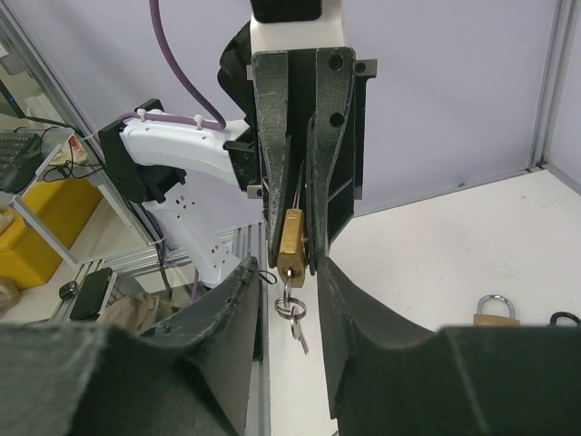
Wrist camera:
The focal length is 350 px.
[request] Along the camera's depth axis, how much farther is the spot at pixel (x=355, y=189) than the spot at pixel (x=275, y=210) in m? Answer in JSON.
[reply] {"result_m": 0.057}
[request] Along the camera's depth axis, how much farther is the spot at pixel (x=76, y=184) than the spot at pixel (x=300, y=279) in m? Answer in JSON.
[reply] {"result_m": 2.646}
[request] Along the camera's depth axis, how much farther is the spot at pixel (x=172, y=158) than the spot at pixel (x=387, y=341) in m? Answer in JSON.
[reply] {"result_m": 0.359}
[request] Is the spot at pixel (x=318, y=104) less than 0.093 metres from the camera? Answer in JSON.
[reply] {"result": false}
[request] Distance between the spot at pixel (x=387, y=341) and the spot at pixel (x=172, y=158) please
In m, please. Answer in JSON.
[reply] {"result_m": 0.405}
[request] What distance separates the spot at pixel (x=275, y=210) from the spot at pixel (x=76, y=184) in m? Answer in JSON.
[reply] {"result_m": 3.158}
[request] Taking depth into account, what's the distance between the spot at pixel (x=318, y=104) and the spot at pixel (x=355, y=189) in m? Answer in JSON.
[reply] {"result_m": 0.064}
